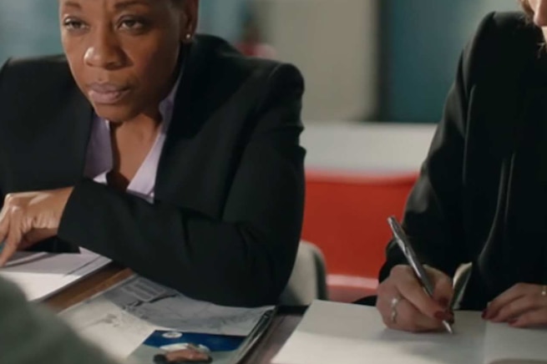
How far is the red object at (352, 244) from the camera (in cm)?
346.7
